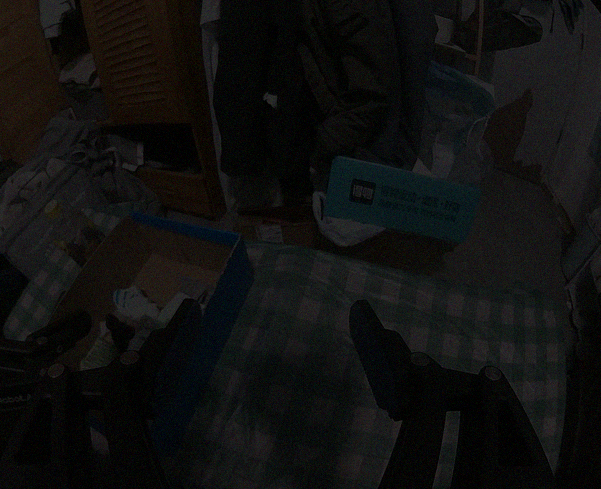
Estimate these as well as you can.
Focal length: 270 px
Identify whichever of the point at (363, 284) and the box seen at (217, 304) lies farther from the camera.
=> The point at (363, 284)
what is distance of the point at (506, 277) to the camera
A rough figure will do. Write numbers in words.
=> Eighty-five centimetres
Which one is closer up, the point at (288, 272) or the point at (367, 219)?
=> The point at (288, 272)
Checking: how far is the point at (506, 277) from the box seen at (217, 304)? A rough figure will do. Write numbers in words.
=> One hundred eight centimetres
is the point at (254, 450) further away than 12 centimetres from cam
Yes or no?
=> Yes
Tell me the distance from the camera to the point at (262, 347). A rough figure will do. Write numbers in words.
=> Thirty-five centimetres
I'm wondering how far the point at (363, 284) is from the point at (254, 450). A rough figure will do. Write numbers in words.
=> Twenty-nine centimetres
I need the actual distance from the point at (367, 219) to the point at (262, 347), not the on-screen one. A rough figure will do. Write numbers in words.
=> Thirty-six centimetres
